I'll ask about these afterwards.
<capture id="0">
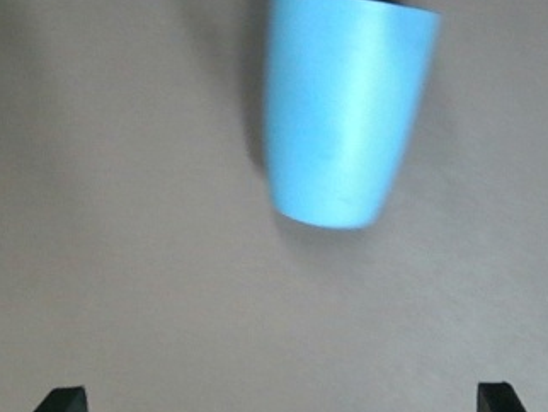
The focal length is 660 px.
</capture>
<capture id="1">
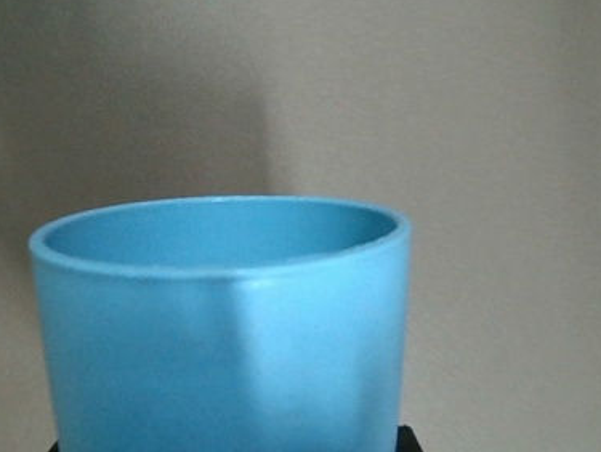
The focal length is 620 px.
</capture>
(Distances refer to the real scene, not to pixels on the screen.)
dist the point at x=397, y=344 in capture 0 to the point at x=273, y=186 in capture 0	12.0cm.
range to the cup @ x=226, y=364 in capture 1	9.6cm.
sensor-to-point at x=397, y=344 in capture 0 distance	37.6cm.
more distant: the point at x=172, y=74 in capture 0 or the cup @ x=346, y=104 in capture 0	The point at x=172, y=74 in capture 0.
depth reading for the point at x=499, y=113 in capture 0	34.4cm.
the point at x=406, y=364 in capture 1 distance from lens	22.1cm.
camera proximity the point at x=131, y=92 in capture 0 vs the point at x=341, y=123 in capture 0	The point at x=341, y=123 in capture 0.
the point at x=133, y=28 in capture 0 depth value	33.5cm.
